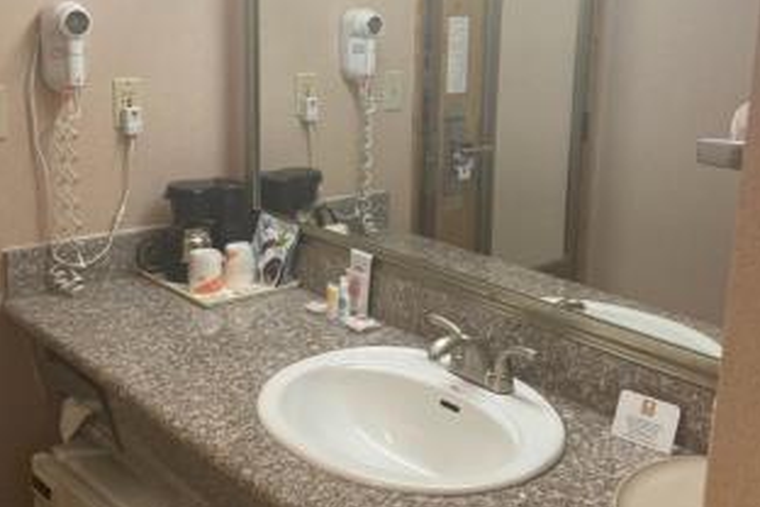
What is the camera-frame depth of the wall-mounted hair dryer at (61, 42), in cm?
186.7
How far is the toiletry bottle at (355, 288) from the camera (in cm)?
190.0
